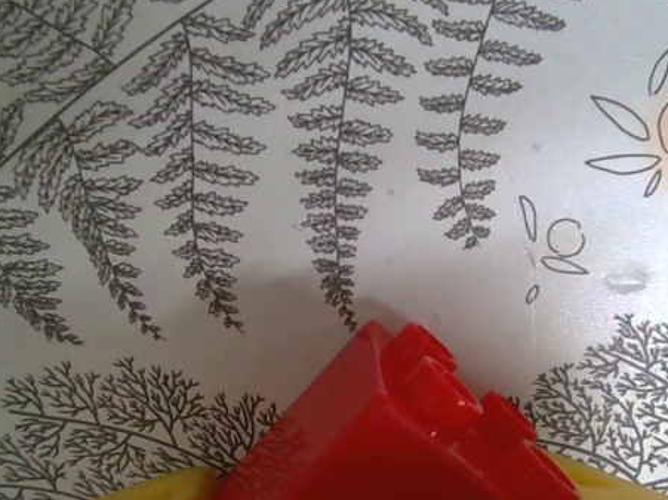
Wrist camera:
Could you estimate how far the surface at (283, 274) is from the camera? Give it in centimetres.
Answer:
Approximately 8.9 cm
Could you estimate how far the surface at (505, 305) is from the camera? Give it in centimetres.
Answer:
Approximately 8.8 cm
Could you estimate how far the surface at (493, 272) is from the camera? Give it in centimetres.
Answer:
Approximately 8.8 cm
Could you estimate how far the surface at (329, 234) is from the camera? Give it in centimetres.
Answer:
Approximately 8.8 cm
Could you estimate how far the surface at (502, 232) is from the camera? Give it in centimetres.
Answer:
Approximately 8.7 cm
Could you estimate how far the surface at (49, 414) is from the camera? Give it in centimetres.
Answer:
Approximately 9.2 cm
